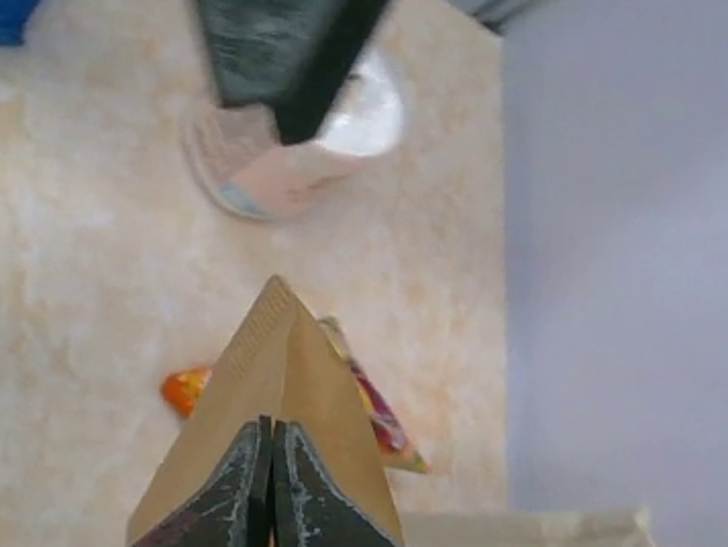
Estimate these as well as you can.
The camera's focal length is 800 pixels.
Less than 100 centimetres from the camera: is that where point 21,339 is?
yep
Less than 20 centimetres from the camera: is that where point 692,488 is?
nope
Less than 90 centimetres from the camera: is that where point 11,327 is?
yep
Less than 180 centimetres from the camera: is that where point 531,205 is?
yep
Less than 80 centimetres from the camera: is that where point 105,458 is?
yep
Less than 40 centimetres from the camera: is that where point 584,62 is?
nope
